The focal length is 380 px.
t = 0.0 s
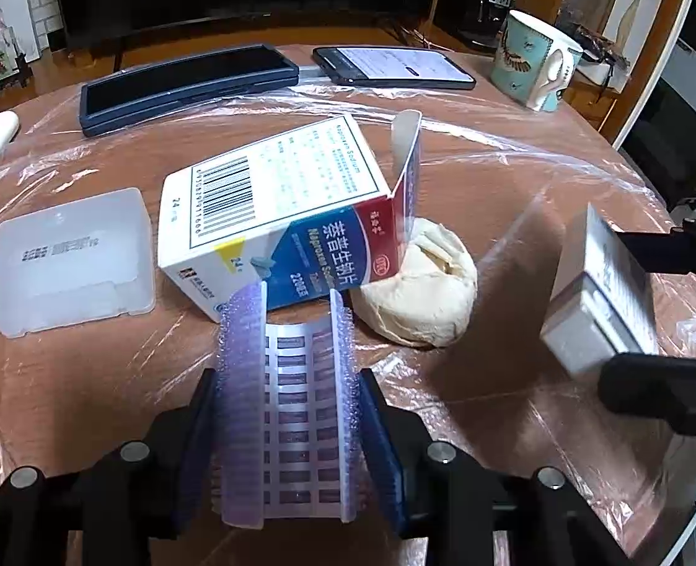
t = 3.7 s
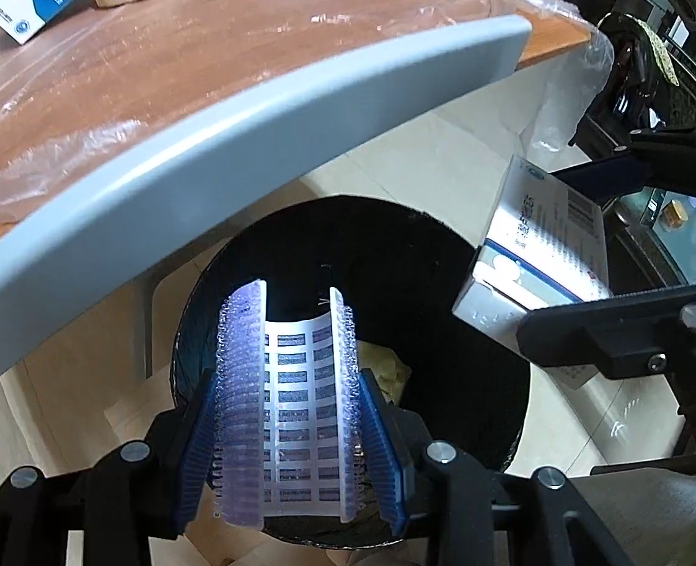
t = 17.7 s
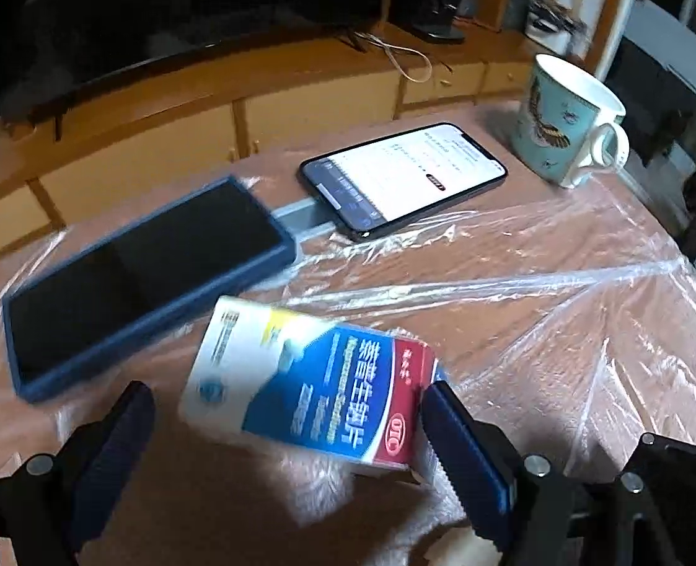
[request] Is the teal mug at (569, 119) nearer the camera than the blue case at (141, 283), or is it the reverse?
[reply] The blue case
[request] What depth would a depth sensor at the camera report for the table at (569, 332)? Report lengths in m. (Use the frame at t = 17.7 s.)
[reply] 0.197 m
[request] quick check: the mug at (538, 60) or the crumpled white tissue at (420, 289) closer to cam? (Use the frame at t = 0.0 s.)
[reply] The crumpled white tissue
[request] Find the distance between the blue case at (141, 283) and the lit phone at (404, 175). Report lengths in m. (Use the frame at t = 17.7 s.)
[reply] 0.168 m
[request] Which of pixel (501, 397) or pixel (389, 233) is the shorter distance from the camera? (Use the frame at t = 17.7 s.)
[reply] Pixel (501, 397)
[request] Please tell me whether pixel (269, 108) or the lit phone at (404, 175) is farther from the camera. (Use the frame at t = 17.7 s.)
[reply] Pixel (269, 108)
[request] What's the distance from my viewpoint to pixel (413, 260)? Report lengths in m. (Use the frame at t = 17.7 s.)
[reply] 0.207 m
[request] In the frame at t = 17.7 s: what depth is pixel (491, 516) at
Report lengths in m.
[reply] 0.067 m
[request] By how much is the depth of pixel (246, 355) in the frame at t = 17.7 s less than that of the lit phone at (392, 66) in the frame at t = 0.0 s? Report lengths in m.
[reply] 0.168 m
